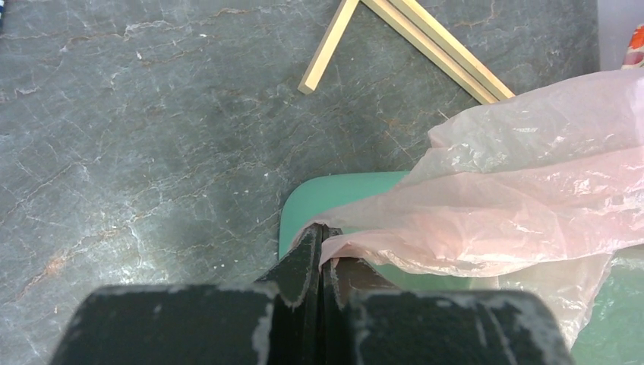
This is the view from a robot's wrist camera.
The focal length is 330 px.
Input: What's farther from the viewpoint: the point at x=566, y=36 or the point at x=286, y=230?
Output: the point at x=566, y=36
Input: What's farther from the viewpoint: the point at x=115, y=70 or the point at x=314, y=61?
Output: the point at x=314, y=61
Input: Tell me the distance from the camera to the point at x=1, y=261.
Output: ~10.1 inches
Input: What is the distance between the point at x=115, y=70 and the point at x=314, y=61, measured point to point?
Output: ~7.1 inches
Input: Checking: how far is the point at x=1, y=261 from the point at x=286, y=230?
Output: ~9.0 inches
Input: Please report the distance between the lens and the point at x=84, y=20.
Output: ~10.6 inches
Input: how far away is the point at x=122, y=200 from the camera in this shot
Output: ~11.3 inches
